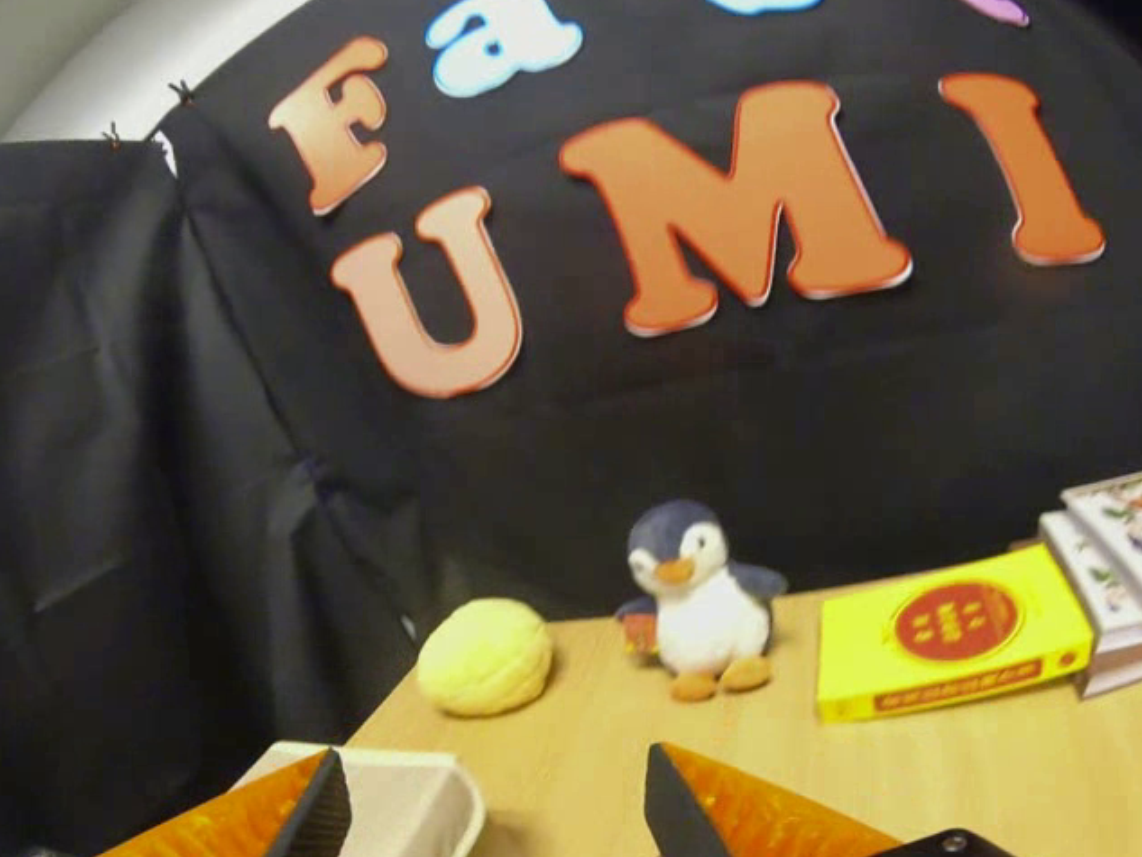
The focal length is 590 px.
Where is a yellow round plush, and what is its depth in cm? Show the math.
Location: (482, 666)
Edge pixels: (419, 657), (551, 657)
Span in pixels = 551 - 419 = 132 px
Actual span ≈ 15.0 cm
Depth = focal length · actual span / span in pixels = 590 · 15.0 / 132 = 67.0 cm
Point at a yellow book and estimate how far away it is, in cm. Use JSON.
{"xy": [955, 634], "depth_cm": 41.2}
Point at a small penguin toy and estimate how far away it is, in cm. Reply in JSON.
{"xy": [706, 603], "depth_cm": 56.1}
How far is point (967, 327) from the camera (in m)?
0.495
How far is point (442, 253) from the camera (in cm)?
79.1
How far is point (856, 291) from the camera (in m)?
0.551
